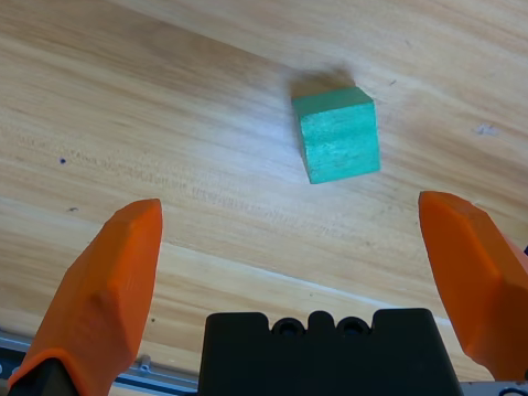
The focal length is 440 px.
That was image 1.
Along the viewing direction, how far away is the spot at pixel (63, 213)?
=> around 11.3 inches
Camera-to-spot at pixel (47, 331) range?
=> around 3.3 inches
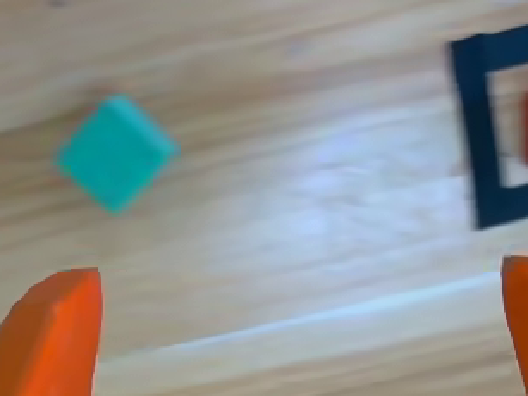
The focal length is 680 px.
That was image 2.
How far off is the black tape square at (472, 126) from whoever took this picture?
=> around 14.3 inches
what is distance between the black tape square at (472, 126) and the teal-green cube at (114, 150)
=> around 7.3 inches
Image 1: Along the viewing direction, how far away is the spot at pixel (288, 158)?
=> around 11.0 inches
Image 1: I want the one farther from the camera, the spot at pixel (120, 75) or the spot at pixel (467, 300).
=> the spot at pixel (120, 75)
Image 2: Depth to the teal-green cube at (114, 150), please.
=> around 12.6 inches
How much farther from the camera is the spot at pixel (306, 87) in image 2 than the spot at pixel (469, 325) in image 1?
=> 9.7 inches
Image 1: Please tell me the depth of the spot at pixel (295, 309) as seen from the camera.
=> around 13.1 inches
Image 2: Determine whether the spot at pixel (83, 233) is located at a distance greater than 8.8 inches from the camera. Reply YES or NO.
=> YES
